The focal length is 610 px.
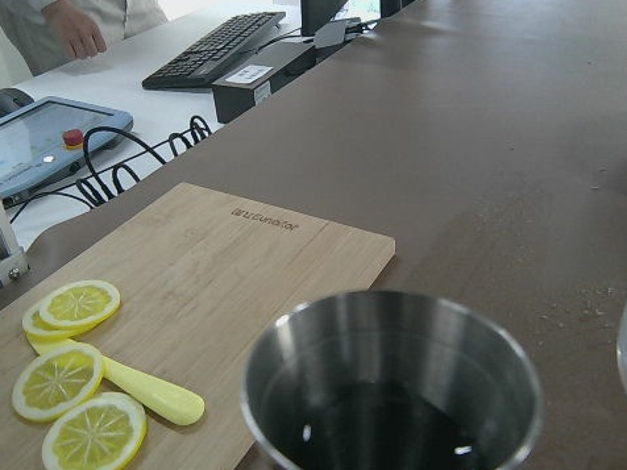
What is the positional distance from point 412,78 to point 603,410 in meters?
0.58

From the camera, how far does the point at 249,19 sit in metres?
1.42

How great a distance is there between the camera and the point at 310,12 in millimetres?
926

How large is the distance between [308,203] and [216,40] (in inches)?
32.81

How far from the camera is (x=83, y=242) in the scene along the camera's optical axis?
567mm

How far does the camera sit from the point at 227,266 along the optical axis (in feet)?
1.66

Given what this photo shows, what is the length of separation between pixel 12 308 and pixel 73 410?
0.14 metres

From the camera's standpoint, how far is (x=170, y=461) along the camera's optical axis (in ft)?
1.17

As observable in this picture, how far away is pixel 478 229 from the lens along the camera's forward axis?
1.801ft

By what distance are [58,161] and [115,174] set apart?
0.18 m

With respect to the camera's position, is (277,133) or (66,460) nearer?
(66,460)

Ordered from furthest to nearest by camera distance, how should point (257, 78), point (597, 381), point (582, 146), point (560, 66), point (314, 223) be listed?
point (257, 78), point (560, 66), point (582, 146), point (314, 223), point (597, 381)

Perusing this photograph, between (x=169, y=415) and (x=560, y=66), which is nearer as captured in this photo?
(x=169, y=415)

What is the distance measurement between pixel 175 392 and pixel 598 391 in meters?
0.27

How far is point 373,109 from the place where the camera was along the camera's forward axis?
2.551 feet

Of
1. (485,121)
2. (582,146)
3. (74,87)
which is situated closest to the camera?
(582,146)

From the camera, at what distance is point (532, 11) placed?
1.08 m

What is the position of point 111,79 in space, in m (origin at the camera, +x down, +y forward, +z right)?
(-0.315, 1.234, -0.409)

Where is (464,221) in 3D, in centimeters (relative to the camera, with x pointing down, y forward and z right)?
(-1.2, 56.0, 13.8)

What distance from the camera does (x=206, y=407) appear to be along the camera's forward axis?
387mm

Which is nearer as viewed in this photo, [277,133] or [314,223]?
[314,223]

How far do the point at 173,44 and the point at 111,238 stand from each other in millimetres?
980

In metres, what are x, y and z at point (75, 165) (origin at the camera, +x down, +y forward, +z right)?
(-0.102, 0.896, -0.346)
